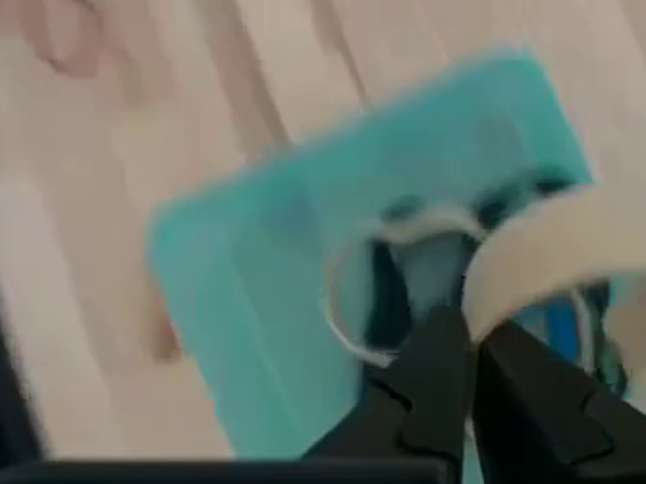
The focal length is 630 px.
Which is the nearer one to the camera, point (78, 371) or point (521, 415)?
point (521, 415)

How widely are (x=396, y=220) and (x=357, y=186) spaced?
0.031 m

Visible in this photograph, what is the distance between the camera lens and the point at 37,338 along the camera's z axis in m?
0.364

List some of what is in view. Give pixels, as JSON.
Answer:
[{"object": "wide tan band", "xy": [565, 251]}]

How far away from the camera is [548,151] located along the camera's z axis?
0.305 meters

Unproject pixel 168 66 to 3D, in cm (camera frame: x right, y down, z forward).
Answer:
(-8.3, -9.6, 35.1)

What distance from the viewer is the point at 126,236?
1.162ft

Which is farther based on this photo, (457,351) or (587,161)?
(587,161)

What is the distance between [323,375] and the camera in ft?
1.080

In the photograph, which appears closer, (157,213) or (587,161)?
(587,161)

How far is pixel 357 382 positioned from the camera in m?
0.325

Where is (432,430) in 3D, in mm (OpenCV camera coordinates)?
(11, 19, 63)

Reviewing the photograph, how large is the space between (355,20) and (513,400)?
290 mm

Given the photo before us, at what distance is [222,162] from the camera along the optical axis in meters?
0.343

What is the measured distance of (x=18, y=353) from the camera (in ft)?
1.203

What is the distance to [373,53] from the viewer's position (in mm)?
326

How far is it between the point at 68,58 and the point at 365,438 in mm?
356

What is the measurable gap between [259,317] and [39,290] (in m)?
0.125
